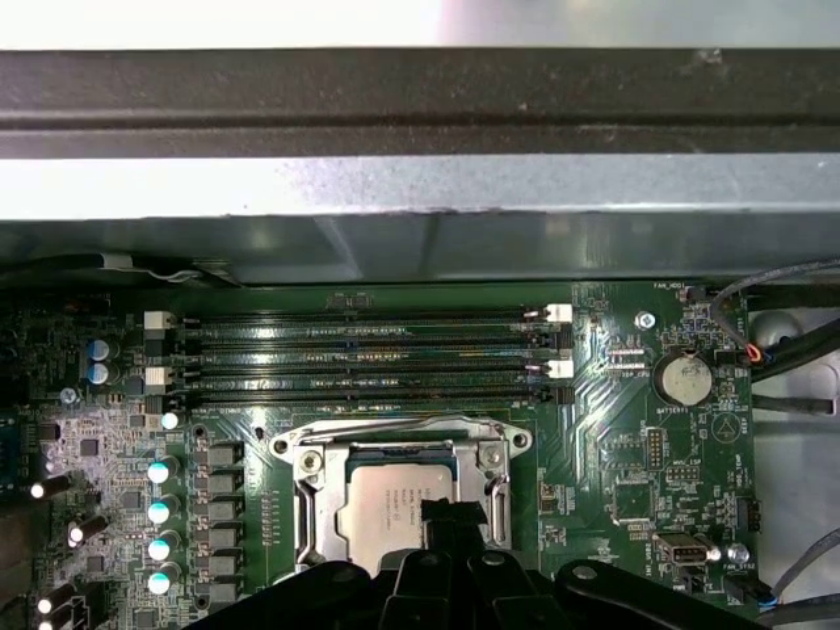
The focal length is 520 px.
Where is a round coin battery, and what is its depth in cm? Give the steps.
Position in the image: (681, 382)
Opposite edges: (651, 378), (713, 378)
Size in pixels = 713 − 651 = 62 px
Actual size ≈ 2.4 cm
Distance from the camera = focal length × actual size / size in pixels = 520 × 2.4 / 62 = 20.1 cm
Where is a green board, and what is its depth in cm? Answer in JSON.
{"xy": [617, 446], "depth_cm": 20.7}
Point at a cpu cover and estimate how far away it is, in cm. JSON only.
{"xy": [492, 461], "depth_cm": 20.0}
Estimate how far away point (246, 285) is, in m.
0.204
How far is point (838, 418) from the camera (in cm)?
22.5
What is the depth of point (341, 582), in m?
0.103
